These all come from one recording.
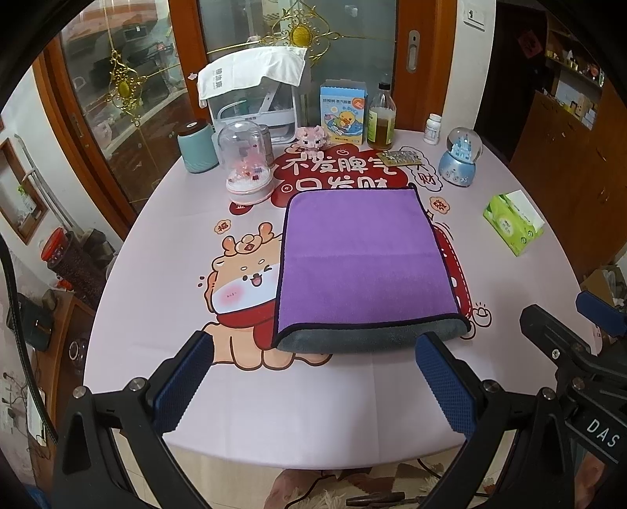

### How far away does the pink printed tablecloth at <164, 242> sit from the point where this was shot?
Looks like 451 mm.

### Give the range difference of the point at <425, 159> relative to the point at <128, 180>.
That's about -407 mm.

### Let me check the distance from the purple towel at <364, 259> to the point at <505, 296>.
Somewhere around 287 mm.

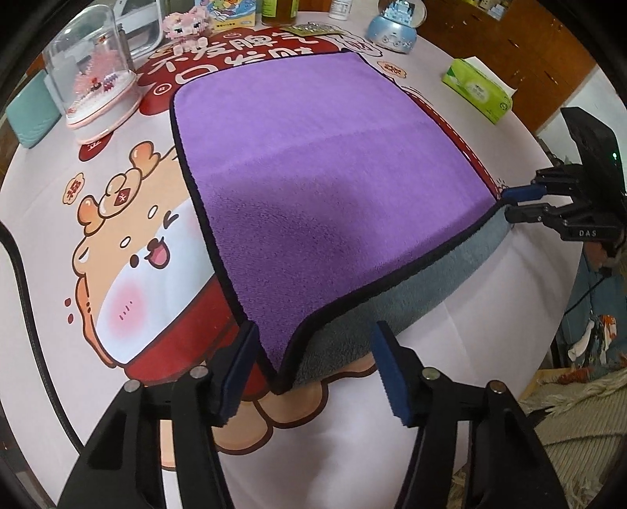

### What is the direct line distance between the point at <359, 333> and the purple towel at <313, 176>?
They're about 121 mm apart.

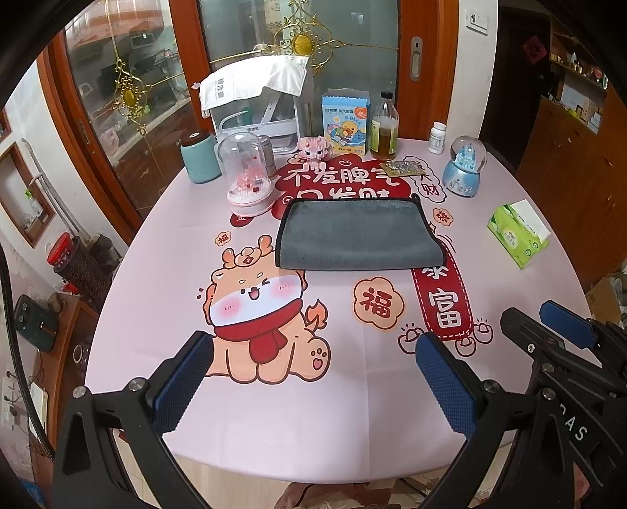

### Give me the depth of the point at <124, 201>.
Around 980 mm.

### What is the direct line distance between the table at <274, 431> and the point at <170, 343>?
Straight line: 221 mm.

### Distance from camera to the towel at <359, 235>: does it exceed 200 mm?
Yes

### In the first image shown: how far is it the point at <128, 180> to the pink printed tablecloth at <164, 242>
They're about 996 mm apart.

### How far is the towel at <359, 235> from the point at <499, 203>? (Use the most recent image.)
~448 mm

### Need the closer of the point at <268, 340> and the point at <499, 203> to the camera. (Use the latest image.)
the point at <268, 340>

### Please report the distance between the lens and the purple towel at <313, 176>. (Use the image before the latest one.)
The purple towel at <313, 176> sits about 179 mm away.

